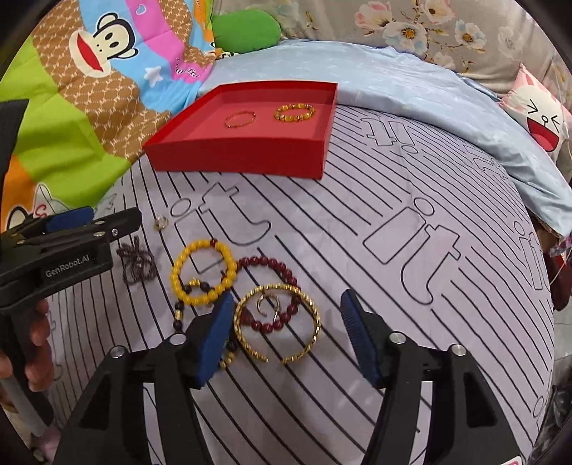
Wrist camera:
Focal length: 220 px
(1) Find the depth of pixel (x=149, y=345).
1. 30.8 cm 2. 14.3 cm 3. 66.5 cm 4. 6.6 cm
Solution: 2
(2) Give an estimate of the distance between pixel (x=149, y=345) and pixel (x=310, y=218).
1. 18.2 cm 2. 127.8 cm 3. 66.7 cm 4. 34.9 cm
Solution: 1
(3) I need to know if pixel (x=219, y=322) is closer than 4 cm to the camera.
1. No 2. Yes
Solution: 1
